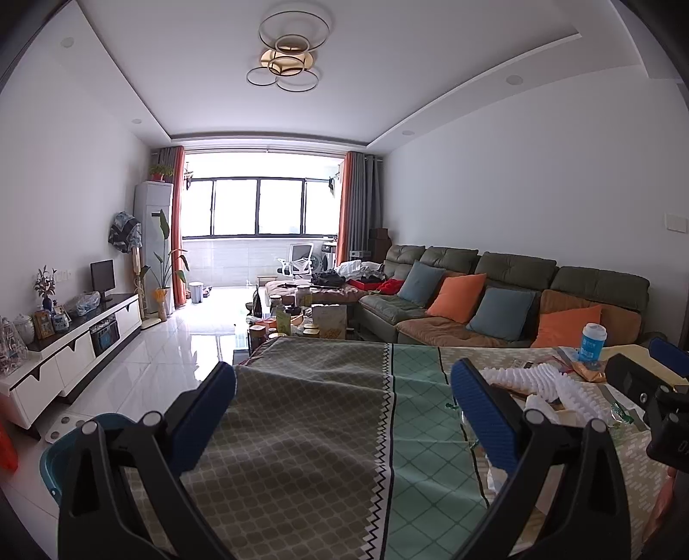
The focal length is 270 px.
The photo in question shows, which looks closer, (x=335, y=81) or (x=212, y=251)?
(x=335, y=81)

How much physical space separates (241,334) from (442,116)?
8.981 ft

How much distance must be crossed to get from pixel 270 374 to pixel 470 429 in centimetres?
24.5

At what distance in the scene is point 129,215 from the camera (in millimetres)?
2138

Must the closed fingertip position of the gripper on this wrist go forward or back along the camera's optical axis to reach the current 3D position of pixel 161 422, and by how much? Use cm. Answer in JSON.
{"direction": "back", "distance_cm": 7.5}

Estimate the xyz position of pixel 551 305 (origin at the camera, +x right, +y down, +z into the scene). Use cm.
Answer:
(116.0, 10.5, 117.1)

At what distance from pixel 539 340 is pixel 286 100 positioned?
287.6cm

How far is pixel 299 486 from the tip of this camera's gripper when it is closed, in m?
0.134

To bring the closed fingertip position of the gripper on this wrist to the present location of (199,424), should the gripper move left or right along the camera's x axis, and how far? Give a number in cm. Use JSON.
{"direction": "left", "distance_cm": 4.7}

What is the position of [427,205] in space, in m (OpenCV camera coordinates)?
(0.910, -0.908, 2.777)

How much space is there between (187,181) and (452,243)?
14.041 feet

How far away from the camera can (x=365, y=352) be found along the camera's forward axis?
1.384 ft

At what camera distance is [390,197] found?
3.566 metres

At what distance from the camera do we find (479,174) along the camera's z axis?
203.5 centimetres

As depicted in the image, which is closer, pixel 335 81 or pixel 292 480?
pixel 292 480

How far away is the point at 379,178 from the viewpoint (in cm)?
373.0

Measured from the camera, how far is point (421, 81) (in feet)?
5.647

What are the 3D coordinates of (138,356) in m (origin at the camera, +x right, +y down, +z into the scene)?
(-1.702, 0.577, 1.627)

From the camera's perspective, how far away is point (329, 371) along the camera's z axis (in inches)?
14.12

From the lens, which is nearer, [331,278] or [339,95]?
[339,95]

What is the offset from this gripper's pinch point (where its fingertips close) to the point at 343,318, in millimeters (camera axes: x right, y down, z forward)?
(-11, 114, 1085)

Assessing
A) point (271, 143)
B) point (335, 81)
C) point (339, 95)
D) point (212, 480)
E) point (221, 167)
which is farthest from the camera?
point (221, 167)

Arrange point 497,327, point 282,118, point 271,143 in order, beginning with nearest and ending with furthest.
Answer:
point 497,327
point 282,118
point 271,143

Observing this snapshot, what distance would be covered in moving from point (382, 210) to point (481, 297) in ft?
8.189

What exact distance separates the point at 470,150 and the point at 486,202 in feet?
1.917

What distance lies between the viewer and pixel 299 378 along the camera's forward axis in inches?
12.31

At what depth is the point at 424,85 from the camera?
69.80 inches
